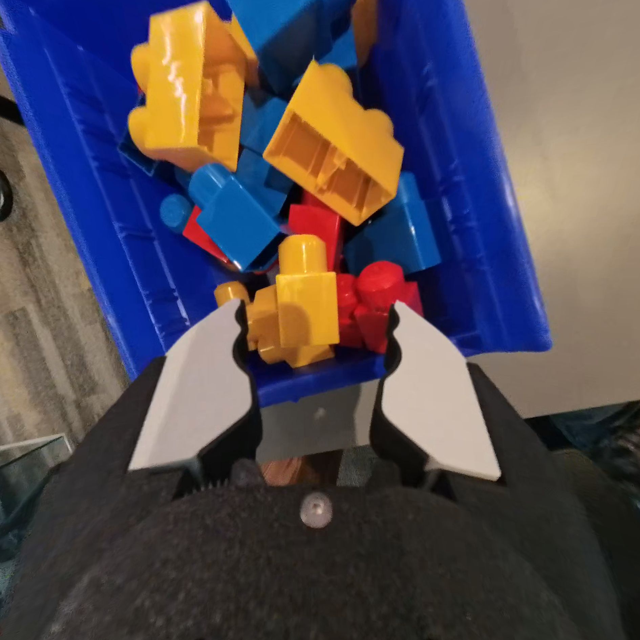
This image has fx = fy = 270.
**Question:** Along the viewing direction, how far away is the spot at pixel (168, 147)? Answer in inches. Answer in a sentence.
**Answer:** It's about 5.6 inches away.

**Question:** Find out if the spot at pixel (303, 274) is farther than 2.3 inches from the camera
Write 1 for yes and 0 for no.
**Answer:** 1

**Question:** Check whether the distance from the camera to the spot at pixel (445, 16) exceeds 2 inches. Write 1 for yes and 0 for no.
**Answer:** 1

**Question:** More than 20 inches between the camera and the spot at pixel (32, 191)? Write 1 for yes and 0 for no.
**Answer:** 1

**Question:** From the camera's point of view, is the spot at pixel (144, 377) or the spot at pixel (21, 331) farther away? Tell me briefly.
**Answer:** Farther: the spot at pixel (21, 331)

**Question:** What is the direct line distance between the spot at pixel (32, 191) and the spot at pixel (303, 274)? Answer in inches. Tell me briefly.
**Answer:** Straight line: 67.6 inches.

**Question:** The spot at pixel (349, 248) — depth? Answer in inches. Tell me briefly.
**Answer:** Estimated at 7.6 inches.

